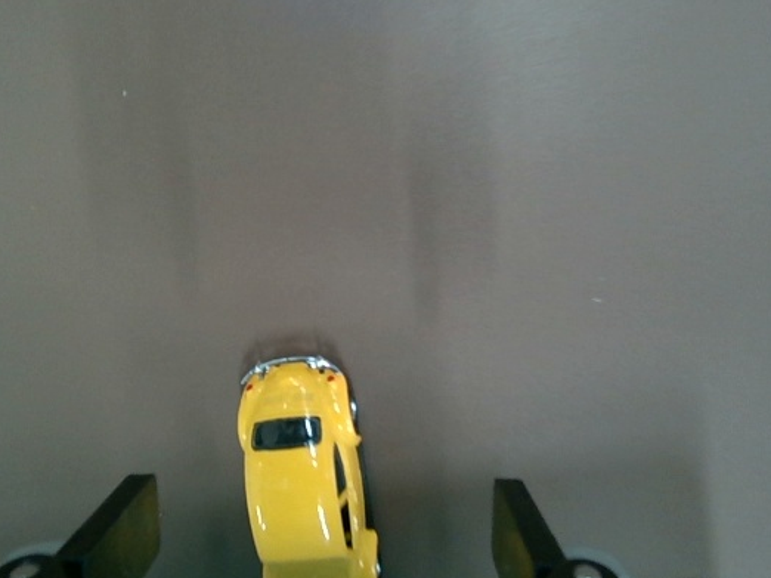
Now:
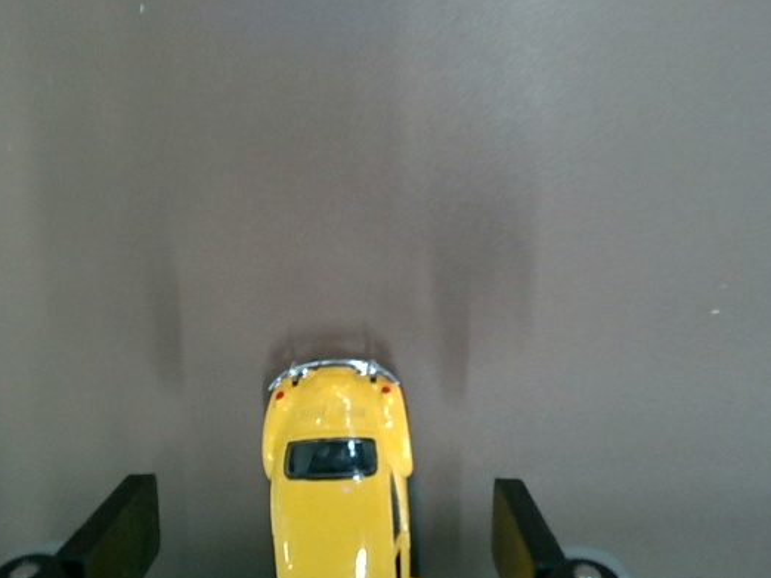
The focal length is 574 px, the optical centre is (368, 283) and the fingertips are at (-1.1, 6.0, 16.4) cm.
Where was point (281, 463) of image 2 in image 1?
[250, 439]
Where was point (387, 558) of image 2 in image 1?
[335, 510]
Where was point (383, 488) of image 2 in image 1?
[327, 454]
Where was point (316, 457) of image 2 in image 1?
[276, 433]
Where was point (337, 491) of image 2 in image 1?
[292, 458]
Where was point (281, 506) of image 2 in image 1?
[252, 474]
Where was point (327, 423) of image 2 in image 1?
[284, 406]
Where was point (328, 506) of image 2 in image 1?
[285, 470]
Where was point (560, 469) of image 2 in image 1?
[484, 435]
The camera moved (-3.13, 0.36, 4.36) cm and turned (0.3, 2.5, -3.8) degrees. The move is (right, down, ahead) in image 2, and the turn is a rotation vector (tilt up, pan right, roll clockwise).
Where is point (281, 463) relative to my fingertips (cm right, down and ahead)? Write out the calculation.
Match in image 1: (250, 439)
Lens distortion: small
Without the rotation = (250, 439) rotated by (-0.3, -2.5, 3.8) degrees = (213, 435)
Shift in x = 213 - 281 = -68 px
Pixels from centre = 213 - 368 = -155 px
Depth = (focal length · move right - pixels from centre · move ahead) / shift = (574 · (-3.13) - (-155) · 4.36) / (-68) = (-1796.62 - (-675.8)) / (-68) = -1120.82 / (-68) = 16.5 cm
Right of the camera = (x - centre x) · depth / focal length = (281 - 368) · 16.5 / 574 = -2.5 cm
Down from the camera = (y - centre y) · depth / focal length = (463 - 283) · 16.5 / 574 = 5.2 cm
From the fingertips = (right, down, depth) - fingertips = (-2.5, 5.2, 16.5) - (-1.1, 6.0, 16.4) = (-1.4, -0.8, 0.1) cm
Is that point where the fingertips would close? yes
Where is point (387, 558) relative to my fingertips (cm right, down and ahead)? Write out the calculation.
Match in image 1: (335, 510)
Lens distortion: small
Without the rotation = (335, 510) rotated by (-0.3, -2.5, 3.8) degrees = (295, 511)
Shift in x = 295 - 387 = -92 px
Pixels from centre = 295 - 368 = -73 px
Depth = (focal length · move right - pixels from centre · move ahead) / shift = (574 · (-3.13) - (-73) · 4.36) / (-92) = (-1796.62 - (-318.28)) / (-92) = -1478.34 / (-92) = 16.1 cm
Right of the camera = (x - centre x) · depth / focal length = (387 - 368) · 16.1 / 574 = 0.5 cm
Down from the camera = (y - centre y) · depth / focal length = (558 - 283) · 16.1 / 574 = 7.7 cm
From the fingertips = (right, down, depth) - fingertips = (0.5, 7.7, 16.1) - (-1.1, 6.0, 16.4) = (1.6, 1.7, -0.3) cm
Is that point where the fingertips would close? maybe
